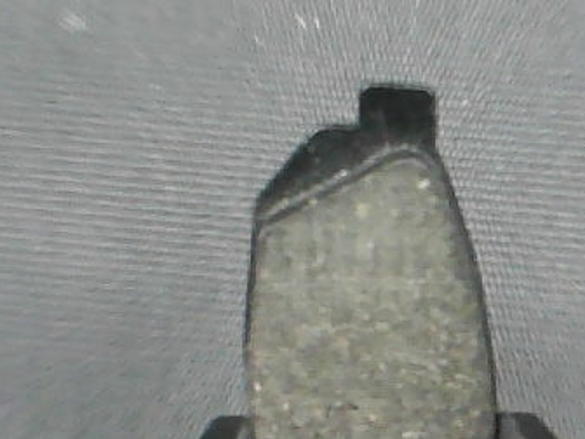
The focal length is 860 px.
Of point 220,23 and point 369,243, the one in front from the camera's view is point 369,243.
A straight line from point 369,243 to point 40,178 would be 123 millimetres long.
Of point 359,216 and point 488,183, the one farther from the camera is point 488,183.
